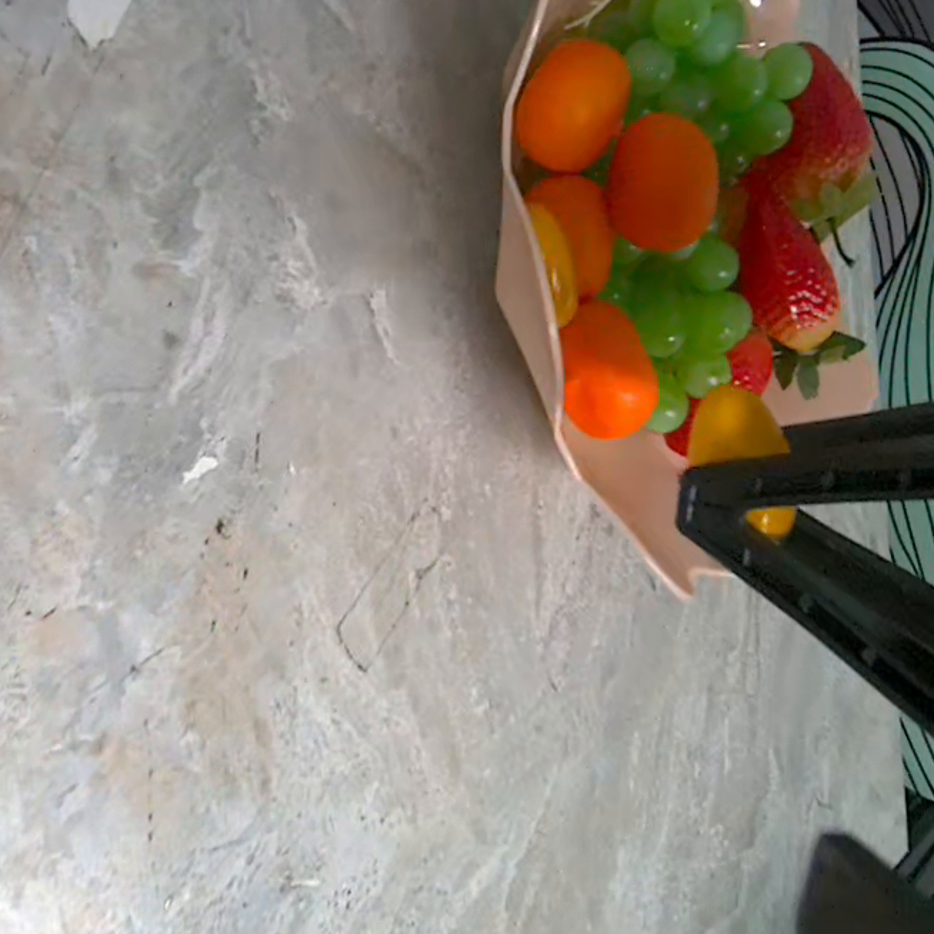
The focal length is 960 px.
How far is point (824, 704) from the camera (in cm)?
52.2
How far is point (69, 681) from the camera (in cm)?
22.5
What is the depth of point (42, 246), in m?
0.226
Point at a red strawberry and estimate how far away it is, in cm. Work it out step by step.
Position in the image: (789, 284)
Edges: (747, 212), (821, 344)
Size in pixels = √((821 - 747)² + (344 - 212)²) = 151 px
True size ≈ 5.3 cm
Depth = focal length × true size / size in pixels = 960 × 5.3 / 151 = 33.7 cm
